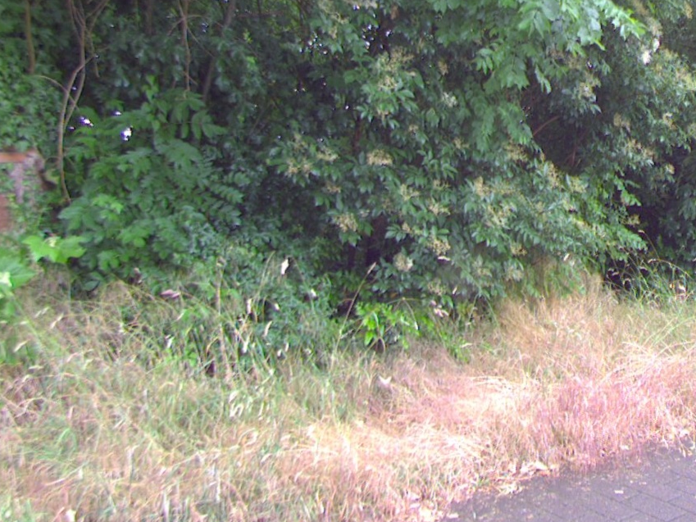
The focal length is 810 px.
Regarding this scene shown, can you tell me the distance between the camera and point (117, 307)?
4.38 m

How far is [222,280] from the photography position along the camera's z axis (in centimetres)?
462

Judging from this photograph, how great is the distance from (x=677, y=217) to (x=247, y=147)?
4.96m

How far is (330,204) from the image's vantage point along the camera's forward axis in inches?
186

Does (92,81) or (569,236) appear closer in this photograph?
(92,81)

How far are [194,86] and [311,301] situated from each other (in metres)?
1.57

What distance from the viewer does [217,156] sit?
4.89 m

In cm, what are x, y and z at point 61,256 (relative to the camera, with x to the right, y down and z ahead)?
(-121, -3, 378)

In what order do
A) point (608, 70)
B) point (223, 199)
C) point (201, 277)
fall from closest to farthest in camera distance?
point (201, 277) < point (223, 199) < point (608, 70)

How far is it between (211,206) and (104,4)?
1.15 metres

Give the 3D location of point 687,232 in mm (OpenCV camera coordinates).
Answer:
(3472, -259, 7933)

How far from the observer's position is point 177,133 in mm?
5038

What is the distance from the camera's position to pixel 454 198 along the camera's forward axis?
494 centimetres

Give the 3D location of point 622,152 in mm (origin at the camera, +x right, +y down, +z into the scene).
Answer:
(1957, -736, 5560)

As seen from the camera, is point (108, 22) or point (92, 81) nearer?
point (92, 81)

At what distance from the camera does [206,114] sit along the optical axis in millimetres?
4875

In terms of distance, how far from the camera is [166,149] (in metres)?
4.50

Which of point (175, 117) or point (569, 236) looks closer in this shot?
point (175, 117)

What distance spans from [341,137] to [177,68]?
1037mm

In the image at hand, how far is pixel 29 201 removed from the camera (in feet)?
14.6

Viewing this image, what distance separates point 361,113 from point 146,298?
4.62 ft

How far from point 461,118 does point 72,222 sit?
7.43ft

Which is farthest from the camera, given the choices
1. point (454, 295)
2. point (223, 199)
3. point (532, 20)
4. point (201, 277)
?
point (454, 295)
